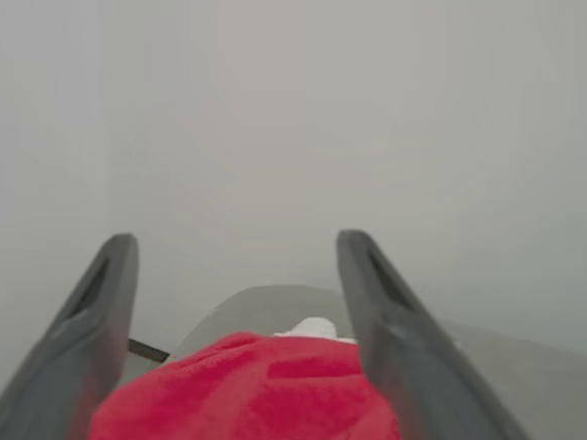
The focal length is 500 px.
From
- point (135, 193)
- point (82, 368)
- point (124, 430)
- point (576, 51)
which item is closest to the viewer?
point (82, 368)

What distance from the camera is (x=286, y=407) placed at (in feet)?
1.012

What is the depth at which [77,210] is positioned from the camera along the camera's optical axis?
74.5 cm

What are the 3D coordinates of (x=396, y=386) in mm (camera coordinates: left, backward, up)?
(-15, -78, -25)

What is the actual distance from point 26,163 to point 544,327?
2.230 feet

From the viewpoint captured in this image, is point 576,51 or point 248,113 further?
point 248,113

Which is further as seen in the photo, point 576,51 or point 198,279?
point 198,279

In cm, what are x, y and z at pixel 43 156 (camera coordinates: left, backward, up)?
(34.7, -65.7, 8.6)

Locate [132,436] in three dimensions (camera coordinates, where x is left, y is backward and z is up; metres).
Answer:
(0.108, -0.336, -0.144)

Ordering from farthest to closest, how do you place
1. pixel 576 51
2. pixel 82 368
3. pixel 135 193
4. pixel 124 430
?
pixel 135 193 > pixel 576 51 > pixel 124 430 > pixel 82 368

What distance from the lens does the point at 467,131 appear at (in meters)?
0.573

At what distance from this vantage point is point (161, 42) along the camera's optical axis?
654mm

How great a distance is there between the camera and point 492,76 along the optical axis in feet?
1.786

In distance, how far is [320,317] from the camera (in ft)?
1.671

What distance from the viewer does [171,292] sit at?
80.8cm

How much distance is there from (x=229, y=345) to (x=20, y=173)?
426 mm

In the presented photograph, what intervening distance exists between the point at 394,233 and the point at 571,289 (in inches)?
7.90

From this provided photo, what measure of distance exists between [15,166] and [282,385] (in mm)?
499

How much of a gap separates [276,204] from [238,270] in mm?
127

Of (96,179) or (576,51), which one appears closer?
(576,51)

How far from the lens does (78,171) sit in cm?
72.7

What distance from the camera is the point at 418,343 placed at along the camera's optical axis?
0.077 metres

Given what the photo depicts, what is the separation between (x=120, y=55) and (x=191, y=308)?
0.408 m
